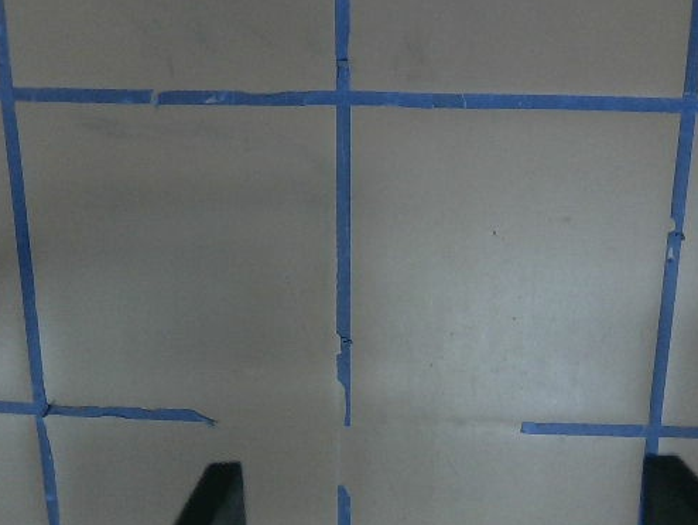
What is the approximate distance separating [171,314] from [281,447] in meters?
0.134

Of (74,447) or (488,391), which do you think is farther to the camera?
(74,447)

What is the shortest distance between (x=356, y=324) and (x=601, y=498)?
0.237 m

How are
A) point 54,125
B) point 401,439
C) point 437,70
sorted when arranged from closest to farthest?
1. point 437,70
2. point 54,125
3. point 401,439

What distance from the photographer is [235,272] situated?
0.491 meters

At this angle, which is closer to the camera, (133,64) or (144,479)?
(133,64)

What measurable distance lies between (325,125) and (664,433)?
34.5cm

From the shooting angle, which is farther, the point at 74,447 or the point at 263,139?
the point at 74,447

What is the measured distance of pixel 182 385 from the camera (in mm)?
518

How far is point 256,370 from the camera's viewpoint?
0.509 meters

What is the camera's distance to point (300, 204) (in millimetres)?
474

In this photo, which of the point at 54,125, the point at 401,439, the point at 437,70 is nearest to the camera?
the point at 437,70

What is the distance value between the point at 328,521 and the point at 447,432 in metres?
0.123

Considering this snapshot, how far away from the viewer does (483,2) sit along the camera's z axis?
0.429 metres

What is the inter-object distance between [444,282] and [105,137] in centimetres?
26.3

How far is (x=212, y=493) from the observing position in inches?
5.25

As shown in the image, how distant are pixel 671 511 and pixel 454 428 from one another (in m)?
0.388

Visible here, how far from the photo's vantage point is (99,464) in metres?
0.541

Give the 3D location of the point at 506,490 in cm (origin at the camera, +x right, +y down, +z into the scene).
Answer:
(12.4, 17.9, 51.6)

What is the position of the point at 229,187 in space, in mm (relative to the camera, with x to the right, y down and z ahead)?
(-85, -54, 476)

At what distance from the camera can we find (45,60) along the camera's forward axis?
46.5cm

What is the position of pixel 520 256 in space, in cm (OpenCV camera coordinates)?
(12.4, -0.4, 46.9)

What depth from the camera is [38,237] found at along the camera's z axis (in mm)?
498
